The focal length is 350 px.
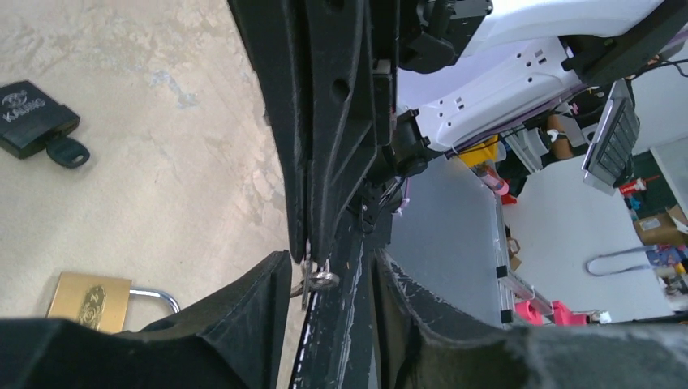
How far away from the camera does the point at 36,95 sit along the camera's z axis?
0.295 metres

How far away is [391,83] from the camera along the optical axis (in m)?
0.176

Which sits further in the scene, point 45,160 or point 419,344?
point 45,160

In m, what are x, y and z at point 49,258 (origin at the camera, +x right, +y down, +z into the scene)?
(-0.244, 0.050, 0.280)

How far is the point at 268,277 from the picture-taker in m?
0.107

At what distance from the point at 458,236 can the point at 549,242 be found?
224.6 centimetres

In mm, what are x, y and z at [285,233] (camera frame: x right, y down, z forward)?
(-83, 47, 459)

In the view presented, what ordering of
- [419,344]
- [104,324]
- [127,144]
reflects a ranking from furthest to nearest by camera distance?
[127,144] → [104,324] → [419,344]

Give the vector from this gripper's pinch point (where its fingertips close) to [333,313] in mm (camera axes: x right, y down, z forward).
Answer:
(-13, 128, 313)

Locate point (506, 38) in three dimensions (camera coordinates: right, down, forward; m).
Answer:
(0.131, -0.132, 0.287)

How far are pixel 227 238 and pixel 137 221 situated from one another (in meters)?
0.094

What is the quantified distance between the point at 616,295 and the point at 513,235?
0.811 meters

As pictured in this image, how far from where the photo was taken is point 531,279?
256.8 centimetres

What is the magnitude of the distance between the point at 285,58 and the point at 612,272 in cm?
280.8

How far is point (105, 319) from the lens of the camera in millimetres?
279

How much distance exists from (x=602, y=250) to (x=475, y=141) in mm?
2469

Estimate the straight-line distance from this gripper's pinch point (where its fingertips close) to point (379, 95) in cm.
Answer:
8.6

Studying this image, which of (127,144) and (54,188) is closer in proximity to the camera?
(54,188)

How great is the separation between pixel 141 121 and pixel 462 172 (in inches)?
30.69

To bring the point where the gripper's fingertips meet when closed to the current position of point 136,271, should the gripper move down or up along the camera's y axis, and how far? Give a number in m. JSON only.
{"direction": "down", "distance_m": 0.043}

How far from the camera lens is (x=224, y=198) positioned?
1.357ft

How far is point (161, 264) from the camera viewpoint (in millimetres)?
338

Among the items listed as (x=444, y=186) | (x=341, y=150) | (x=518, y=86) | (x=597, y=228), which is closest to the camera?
(x=341, y=150)

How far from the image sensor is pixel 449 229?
30.31 inches

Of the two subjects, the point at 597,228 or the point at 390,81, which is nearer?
the point at 390,81

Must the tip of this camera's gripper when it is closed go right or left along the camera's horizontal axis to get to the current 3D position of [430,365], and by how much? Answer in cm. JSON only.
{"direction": "right", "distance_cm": 1.9}

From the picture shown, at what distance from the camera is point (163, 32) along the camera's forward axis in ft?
1.433
